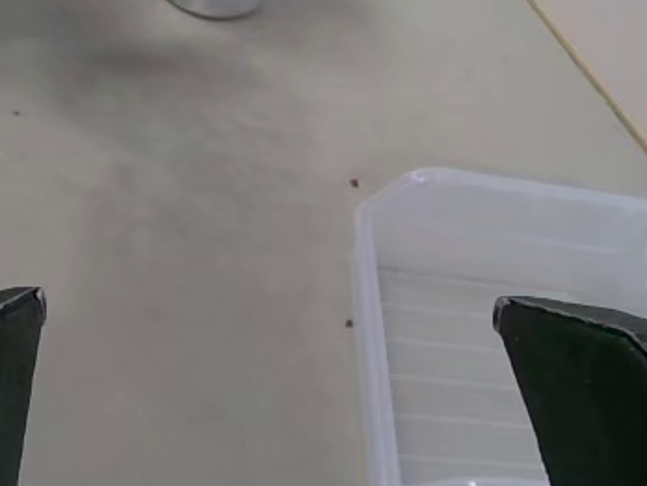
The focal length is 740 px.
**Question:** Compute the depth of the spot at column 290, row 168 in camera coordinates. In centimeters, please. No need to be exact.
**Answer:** 28 cm.

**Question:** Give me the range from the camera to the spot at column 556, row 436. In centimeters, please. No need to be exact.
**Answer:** 9 cm.

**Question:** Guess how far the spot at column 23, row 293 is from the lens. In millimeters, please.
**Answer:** 92 mm.

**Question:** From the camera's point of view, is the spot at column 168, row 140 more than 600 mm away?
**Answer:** Nope.

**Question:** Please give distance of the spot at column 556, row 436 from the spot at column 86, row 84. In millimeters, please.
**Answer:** 233 mm.

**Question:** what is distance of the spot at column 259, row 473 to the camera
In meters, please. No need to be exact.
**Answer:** 0.21 m.

